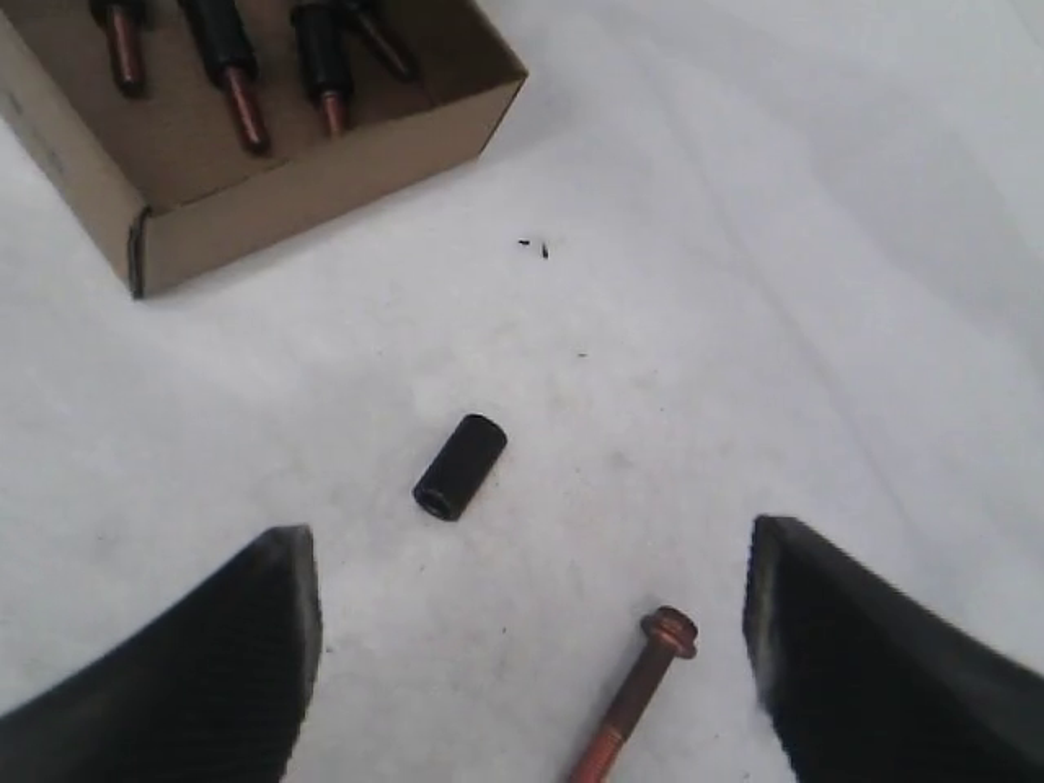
How far does the loose sleeve located at [460, 467] extend at its longest (inches)?
Answer: 1.4
How broad is the loose sleeve located at [460, 467] (inches)?
Answer: 0.7
Which has the lower depth value, the white desk located at [818, 247] or the loose sleeve located at [460, 467]?
Answer: loose sleeve
